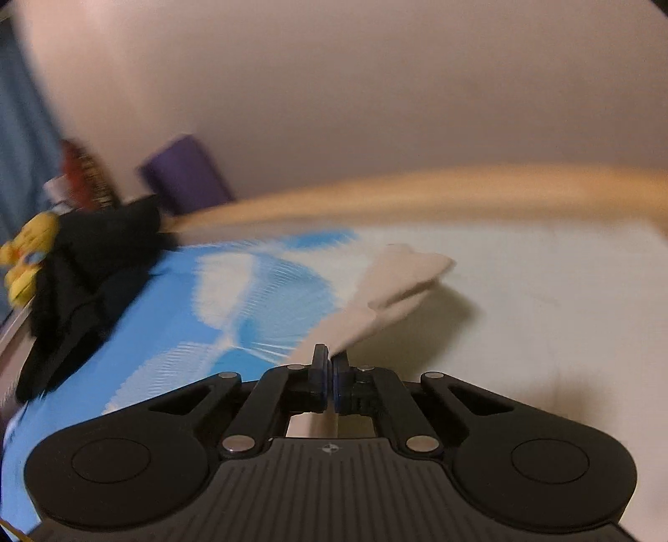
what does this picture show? a black gripper is in front of a beige piece of fabric on a bed with a blue and white patterned sheet, with some items blurred in the background.
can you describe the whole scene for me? a black two-fingered gripper sits at the bottom of the view, with a light beige cloth sticking up just behind its fingertips. the surface behind it is covered in a blue and white sheet, with a black fabric item and a yellow toy off to the left. a light wooden edge runs along the back against a plain wall, and a purple object and a blue curtain-like cloth are blurred in the upper left.
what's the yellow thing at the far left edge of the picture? a yellow plush toy
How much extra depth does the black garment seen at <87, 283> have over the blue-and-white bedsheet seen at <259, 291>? 131 millimeters
